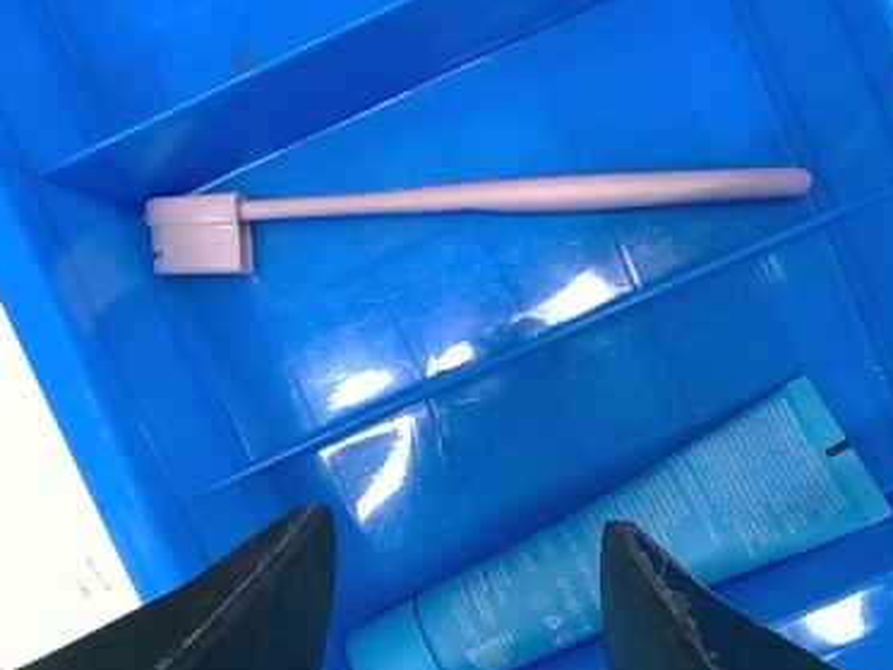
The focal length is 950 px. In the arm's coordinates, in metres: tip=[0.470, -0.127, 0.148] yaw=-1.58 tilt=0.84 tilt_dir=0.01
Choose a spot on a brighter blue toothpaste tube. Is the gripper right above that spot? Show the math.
Brighter blue toothpaste tube: at (769, 488)
Spot straight below the gripper: (493, 469)
Offset right in the image ~ 0.076 m
Offset up in the image ~ -0.003 m
Image right, in the arm's axes = (cos(yaw), sin(yaw)) = (cos(-1.58), sin(-1.58)) = (-0.009, -1.000)
Image up, in the arm's axes = (-sin(yaw), cos(yaw)) = (1.000, -0.009)
Move = offset right * image right + offset up * image up = 0.076 * (-0.009, -1.000) + (-0.003) * (1.000, -0.009) = (-0.004, -0.076) m
New position = tip + move = (0.470, -0.127) + (-0.004, -0.076) = (0.466, -0.203) m
Distance to move = sqrt((-0.004)**2 + (-0.076)**2) = 0.076 m
Lined up (within 0.02 m)? 0.076 >= 0.02, so no
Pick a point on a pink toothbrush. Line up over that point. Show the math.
Pink toothbrush: at (202, 236)
Spot straight below the gripper: (493, 469)
Offset right in the image ~ -0.079 m
Offset up in the image ~ 0.064 m
Image right, in the arm's axes = (cos(yaw), sin(yaw)) = (cos(-1.58), sin(-1.58)) = (-0.009, -1.000)
Image up, in the arm's axes = (-sin(yaw), cos(yaw)) = (1.000, -0.009)
Move = offset right * image right + offset up * image up = -0.079 * (-0.009, -1.000) + 0.064 * (1.000, -0.009) = (0.065, 0.078) m
New position = tip + move = (0.470, -0.127) + (0.065, 0.078) = (0.535, -0.049) m
Distance to move = sqrt(0.065**2 + 0.078**2) = 0.102 m
Already lined up (within 0.02 m)? 0.102 >= 0.02, so no
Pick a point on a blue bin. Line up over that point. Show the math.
Blue bin: at (118, 22)
Spot straight below the gripper: (493, 469)
Offset right in the image ~ -0.107 m
Offset up in the image ~ 0.127 m
Image right, in the arm's axes = (cos(yaw), sin(yaw)) = (cos(-1.58), sin(-1.58)) = (-0.009, -1.000)
Image up, in the arm's axes = (-sin(yaw), cos(yaw)) = (1.000, -0.009)
Move = offset right * image right + offset up * image up = -0.107 * (-0.009, -1.000) + 0.127 * (1.000, -0.009) = (0.128, 0.106) m
New position = tip + move = (0.470, -0.127) + (0.128, 0.106) = (0.598, -0.021) m
Distance to move = sqrt(0.128**2 + 0.106**2) = 0.166 m
Already lined up (within 0.02 m)? 0.166 >= 0.02, so no
